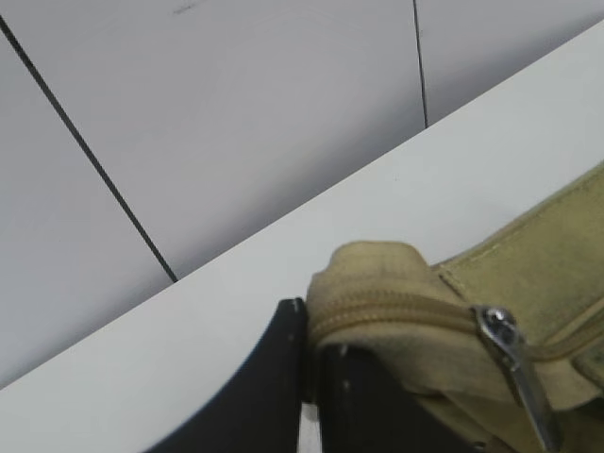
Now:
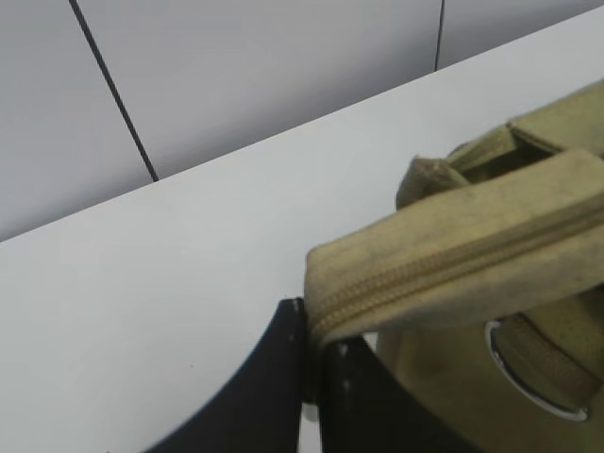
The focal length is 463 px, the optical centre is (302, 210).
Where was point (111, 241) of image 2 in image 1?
[137, 350]
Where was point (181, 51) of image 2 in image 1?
[182, 155]
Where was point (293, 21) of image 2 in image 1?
[283, 107]
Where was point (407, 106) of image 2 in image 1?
[405, 167]
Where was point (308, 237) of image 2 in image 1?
hidden
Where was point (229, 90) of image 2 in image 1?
[232, 180]
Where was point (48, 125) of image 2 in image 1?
[65, 246]
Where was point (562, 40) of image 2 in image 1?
[544, 78]
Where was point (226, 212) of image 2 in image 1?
[245, 303]
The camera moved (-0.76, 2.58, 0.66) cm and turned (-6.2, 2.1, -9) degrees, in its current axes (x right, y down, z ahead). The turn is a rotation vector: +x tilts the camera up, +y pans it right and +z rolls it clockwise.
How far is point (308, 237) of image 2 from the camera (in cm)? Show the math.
Match in image 1: hidden, so can't triangulate
Estimated depth ≈ 38.6 cm
